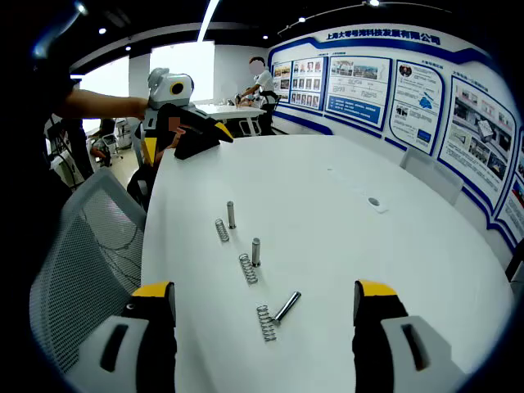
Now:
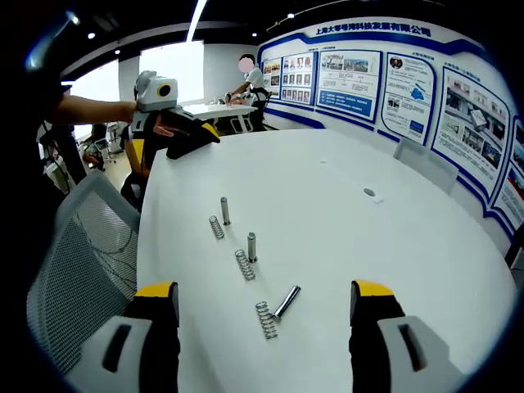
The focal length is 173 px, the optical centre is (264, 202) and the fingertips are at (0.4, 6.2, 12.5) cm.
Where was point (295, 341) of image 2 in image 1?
[294, 343]
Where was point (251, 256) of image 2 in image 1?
[255, 261]
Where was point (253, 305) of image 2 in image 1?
[254, 308]
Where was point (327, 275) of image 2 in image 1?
[328, 281]
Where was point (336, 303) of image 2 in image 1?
[336, 308]
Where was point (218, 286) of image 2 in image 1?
[221, 289]
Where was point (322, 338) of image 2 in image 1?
[322, 341]
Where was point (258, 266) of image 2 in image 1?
[260, 271]
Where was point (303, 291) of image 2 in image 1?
[303, 297]
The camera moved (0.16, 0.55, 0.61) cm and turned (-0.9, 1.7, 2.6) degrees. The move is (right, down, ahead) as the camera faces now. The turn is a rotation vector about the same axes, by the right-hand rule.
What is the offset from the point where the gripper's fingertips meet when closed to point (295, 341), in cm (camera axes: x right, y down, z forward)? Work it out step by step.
In image 1: (294, 343)
Lens distortion: too large to triangulate
Depth ≈ 16.1 cm
Right of the camera ≈ 3.8 cm
Down from the camera ≈ 17.1 cm
Offset = (right, down, depth) - fingertips = (3.8, 17.1, 16.1) - (0.4, 6.2, 12.5) = (3.4, 10.9, 3.6) cm
Between the fingers? no
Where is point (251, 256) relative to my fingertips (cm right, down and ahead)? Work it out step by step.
In image 1: (255, 261)
Lens distortion: small
Corrected for the turn = (255, 261) rotated by (0.9, -1.7, -2.6) degrees = (253, 259)
Shift in y = 259 - 256 = 3 px, too small to triangulate
Depth ≈ 25.4 cm
Right of the camera ≈ -2.0 cm
Down from the camera ≈ 8.2 cm
Offset = (right, down, depth) - fingertips = (-2.0, 8.2, 25.4) - (0.4, 6.2, 12.5) = (-2.4, 2.0, 12.9) cm
Between the fingers? no
